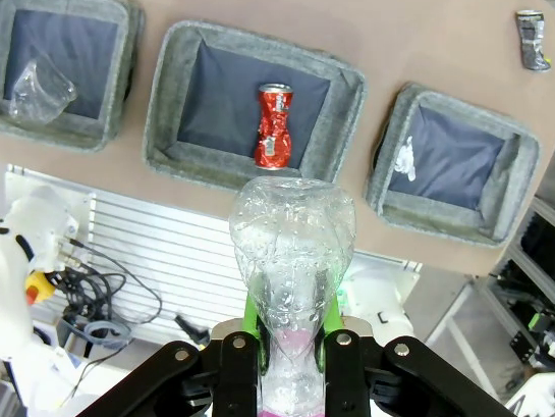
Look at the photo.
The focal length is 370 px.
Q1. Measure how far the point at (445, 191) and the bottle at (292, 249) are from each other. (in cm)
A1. Approximately 62.3 centimeters

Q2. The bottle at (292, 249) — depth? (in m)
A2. Approximately 0.109 meters

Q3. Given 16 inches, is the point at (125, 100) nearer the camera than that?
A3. No

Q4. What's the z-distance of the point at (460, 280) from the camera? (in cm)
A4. Approximately 197.2 centimeters

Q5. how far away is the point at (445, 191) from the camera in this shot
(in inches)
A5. Approximately 25.4 inches

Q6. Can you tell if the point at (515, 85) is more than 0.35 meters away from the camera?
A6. Yes

